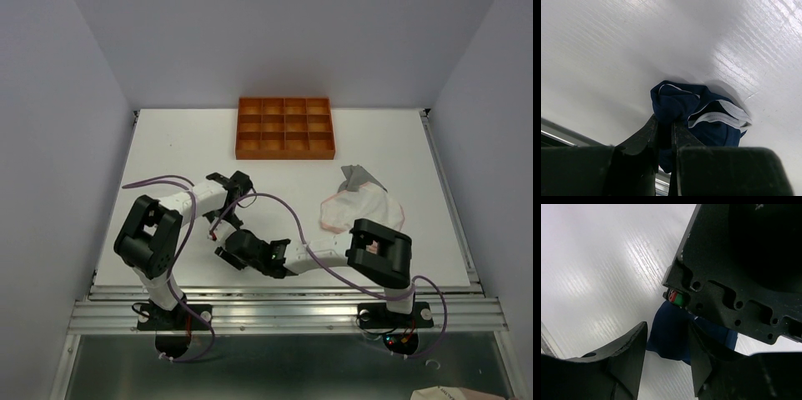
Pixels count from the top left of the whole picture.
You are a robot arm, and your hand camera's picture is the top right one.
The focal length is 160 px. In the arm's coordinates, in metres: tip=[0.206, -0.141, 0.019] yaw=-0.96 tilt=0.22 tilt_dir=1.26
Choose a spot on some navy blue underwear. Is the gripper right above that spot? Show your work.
Navy blue underwear: pixel (708, 122)
Going straight down, the gripper lands at: (668, 108)
Error right in the image ~ 0.039 m
Error up in the image ~ -0.004 m
Image right, in the arm's axes = (cos(yaw), sin(yaw)) = (cos(-0.96), sin(-0.96)) = (0.574, -0.819)
Image up, in the arm's axes = (-sin(yaw), cos(yaw)) = (0.819, 0.574)
Move = error right * image right + error up * image up = 0.039 * (0.574, -0.819) + (-0.004) * (0.819, 0.574) = (0.019, -0.034) m
Goal = tip + move = (0.206, -0.141) + (0.019, -0.034) = (0.225, -0.175) m
Distance to move = sqrt(0.019**2 + (-0.034)**2) = 0.039 m
Lined up (within 0.02 m)? 0.039 >= 0.02, so no
